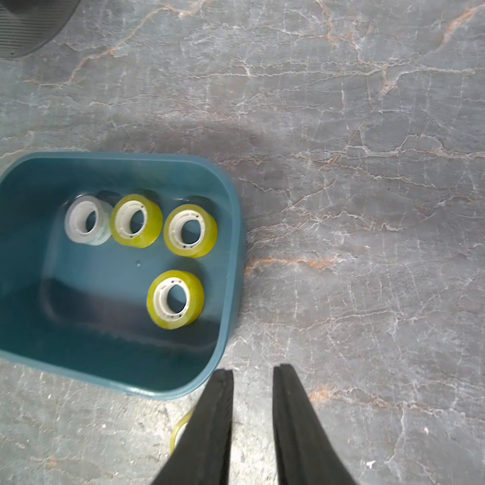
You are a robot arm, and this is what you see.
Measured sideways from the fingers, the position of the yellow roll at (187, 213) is sixty-four millimetres left.
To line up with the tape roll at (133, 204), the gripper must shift left.
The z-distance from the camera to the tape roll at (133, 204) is two hundred seventy-four millimetres.
